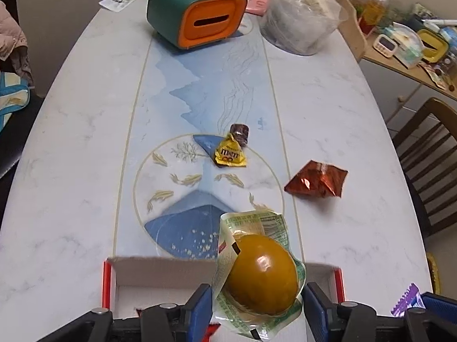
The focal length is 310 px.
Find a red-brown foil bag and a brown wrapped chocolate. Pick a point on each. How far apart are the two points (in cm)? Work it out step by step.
Red-brown foil bag: at (317, 181), depth ≈ 51.1 cm
Brown wrapped chocolate: at (241, 131), depth ≈ 54.3 cm
Offset in the image plane ≈ 15.9 cm
Depth offset = 54.3 - 51.1 = 3.2 cm
Total distance = sqrt(offset in the image plane^2 + depth offset^2) = sqrt(15.9^2 + 3.2^2) = 16.2 cm
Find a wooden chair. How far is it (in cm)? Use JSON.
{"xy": [448, 164], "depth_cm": 104.0}
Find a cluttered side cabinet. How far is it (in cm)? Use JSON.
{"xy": [411, 44], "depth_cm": 87.9}
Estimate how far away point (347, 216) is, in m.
0.570
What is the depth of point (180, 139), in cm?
52.3
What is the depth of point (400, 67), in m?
0.923
